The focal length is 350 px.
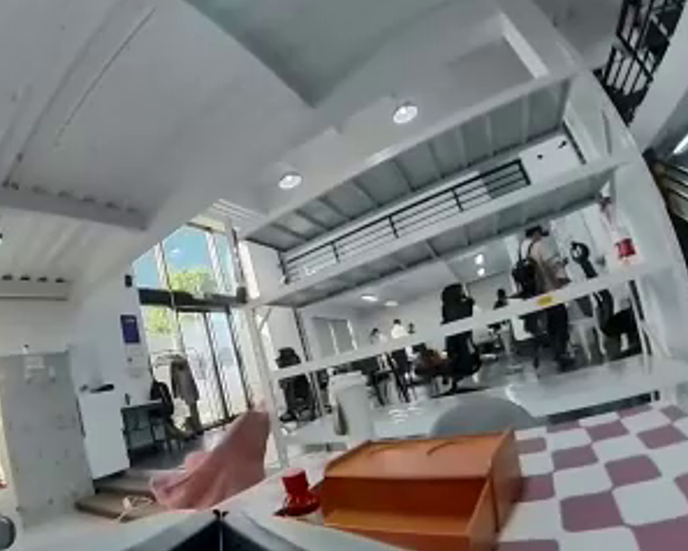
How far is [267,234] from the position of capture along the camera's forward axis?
2.145m

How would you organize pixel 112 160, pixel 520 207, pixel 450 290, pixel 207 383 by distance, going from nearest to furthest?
pixel 520 207, pixel 112 160, pixel 450 290, pixel 207 383

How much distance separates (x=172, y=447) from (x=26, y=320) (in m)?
2.688

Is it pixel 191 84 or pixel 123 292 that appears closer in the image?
pixel 191 84

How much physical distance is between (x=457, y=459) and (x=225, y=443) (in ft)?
4.768

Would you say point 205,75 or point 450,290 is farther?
point 450,290

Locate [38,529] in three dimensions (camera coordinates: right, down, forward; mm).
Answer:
(-2707, 2357, 1861)

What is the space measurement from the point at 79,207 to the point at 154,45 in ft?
5.259

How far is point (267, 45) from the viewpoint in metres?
2.012

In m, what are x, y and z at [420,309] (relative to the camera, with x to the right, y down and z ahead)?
(1.565, 0.656, 7.397)

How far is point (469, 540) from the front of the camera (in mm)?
261

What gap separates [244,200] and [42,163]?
18.375 feet

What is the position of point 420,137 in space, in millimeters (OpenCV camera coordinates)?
(364, -627, 1660)

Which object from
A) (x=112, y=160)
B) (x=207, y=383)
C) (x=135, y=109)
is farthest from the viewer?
(x=207, y=383)

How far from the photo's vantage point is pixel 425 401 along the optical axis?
207.3 cm

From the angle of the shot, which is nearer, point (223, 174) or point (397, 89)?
point (397, 89)

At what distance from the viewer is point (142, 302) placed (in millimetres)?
4793

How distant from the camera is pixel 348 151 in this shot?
24.796ft

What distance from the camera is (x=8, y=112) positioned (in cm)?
131.1

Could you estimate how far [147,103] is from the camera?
197.6 cm

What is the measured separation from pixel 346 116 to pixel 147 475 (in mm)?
3967

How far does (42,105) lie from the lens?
153.2cm

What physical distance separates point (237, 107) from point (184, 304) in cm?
414.6
